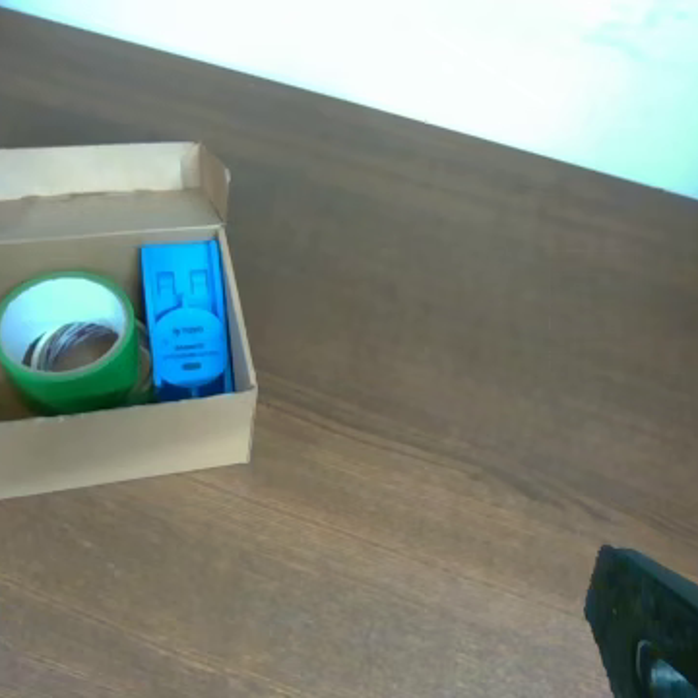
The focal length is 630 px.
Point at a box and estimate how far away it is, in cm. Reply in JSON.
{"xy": [26, 214], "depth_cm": 44.2}
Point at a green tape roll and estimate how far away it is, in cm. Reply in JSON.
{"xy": [64, 307], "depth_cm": 45.0}
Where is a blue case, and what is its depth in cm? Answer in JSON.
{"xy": [181, 264], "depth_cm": 43.4}
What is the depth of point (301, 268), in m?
0.56
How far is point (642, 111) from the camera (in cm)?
63.8
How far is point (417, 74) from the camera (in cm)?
67.8
